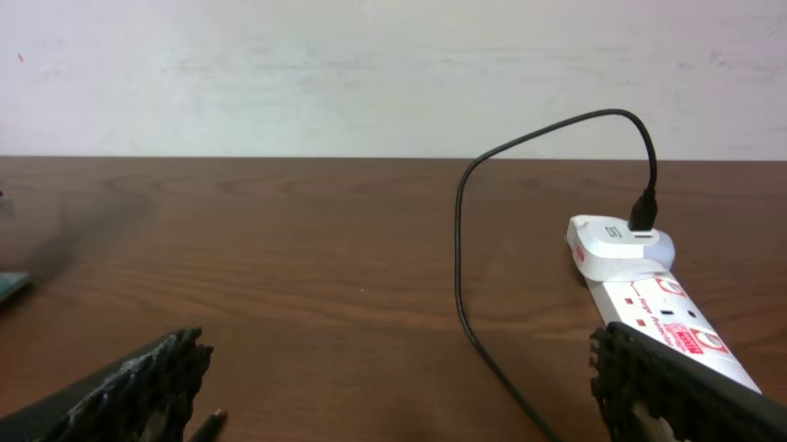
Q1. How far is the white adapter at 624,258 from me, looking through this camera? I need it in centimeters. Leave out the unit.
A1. 30.8

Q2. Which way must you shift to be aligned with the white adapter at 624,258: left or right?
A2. right

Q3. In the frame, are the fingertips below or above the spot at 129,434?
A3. above

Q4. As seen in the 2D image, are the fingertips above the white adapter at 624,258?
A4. no

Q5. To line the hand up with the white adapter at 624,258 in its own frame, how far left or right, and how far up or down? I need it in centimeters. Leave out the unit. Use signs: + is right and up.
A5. (18.1, -8.5)

